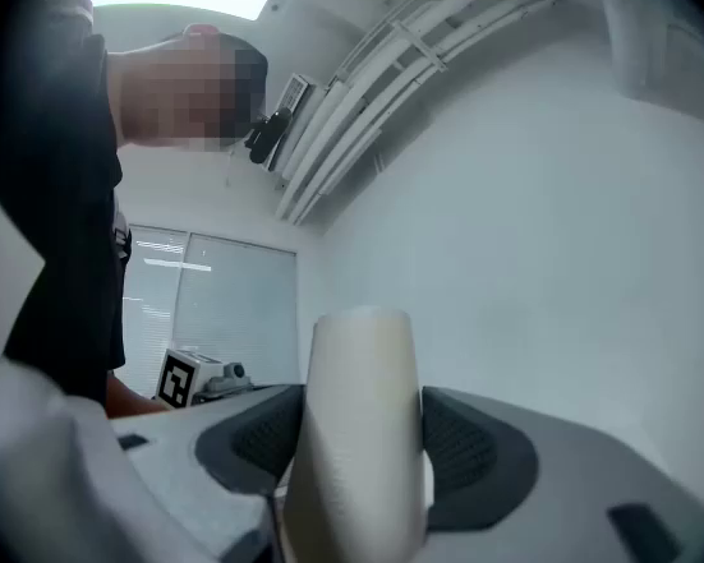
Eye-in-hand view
Q1. Less than 80 centimetres between the lens and the spot at (387, 234)? Reply YES or NO.
A1. NO.

Q2. How far into the scene is the spot at (493, 174), counting from the camera in centimetres? Use a full sentence.
A2. The camera sees the spot at (493, 174) at a depth of 73 centimetres.

Q3. How far into the scene is the spot at (415, 305), counting from the camera in centimetres? Use a full sentence.
A3. The spot at (415, 305) appears at a camera distance of 102 centimetres.

Q4. I want to know how far the spot at (437, 400) is from the camera. In centimetres, please. Use a full sentence.
A4. The range from the camera to the spot at (437, 400) is 7 centimetres.

Q5. From the camera, how far is the spot at (252, 323) in centimetres? Use a full sentence.
A5. From where the picture was taken, the spot at (252, 323) is about 155 centimetres away.

